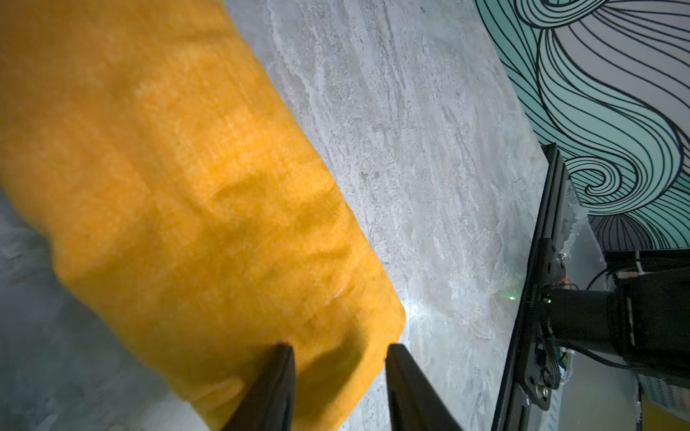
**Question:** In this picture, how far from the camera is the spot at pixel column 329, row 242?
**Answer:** approx. 11.9cm

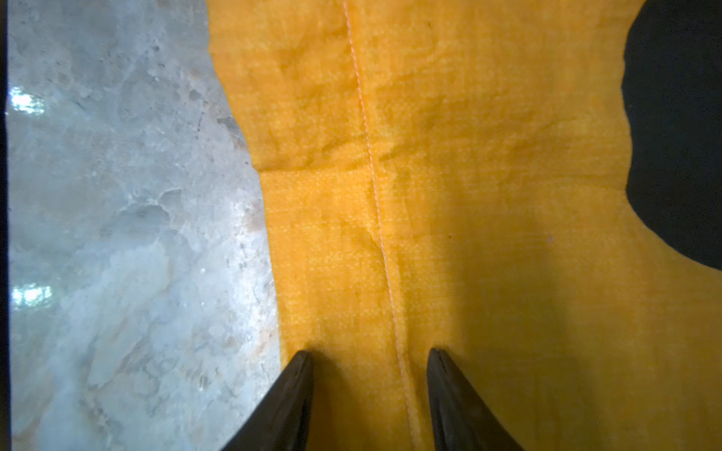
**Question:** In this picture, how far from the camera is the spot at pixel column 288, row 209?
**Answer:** approx. 9.9cm

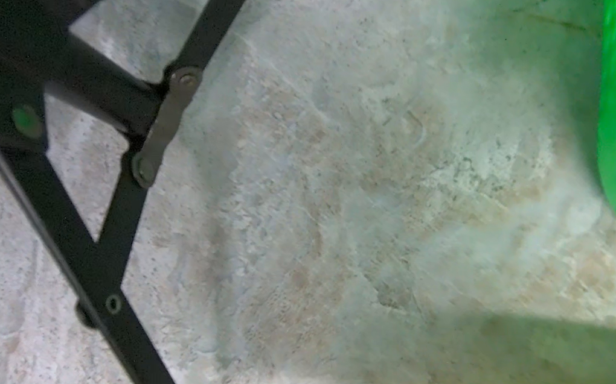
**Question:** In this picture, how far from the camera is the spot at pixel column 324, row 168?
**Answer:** approx. 14.3cm

